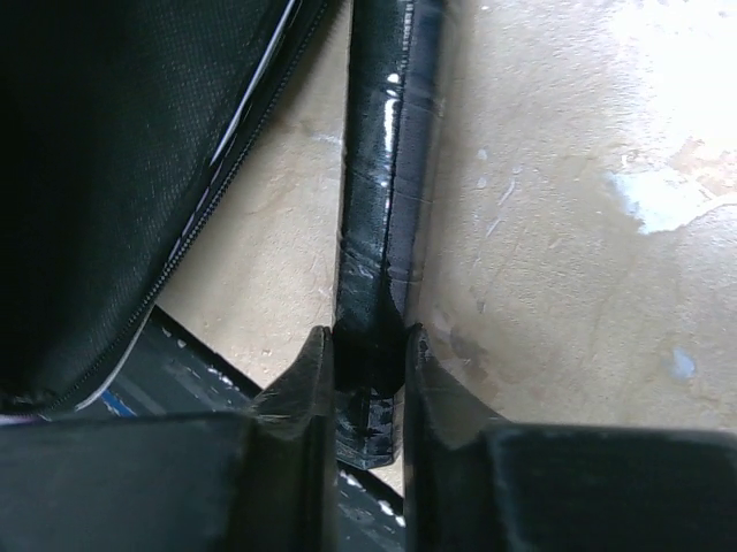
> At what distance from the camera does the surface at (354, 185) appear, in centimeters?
Its depth is about 12 centimeters.
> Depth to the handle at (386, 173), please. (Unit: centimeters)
About 11 centimeters.
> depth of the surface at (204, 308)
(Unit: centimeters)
Somewhere near 19 centimeters.
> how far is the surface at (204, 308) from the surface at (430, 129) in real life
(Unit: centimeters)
Around 12 centimeters.
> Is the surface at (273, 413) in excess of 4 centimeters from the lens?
yep
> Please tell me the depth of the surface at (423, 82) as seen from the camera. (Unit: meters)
Around 0.11 meters.
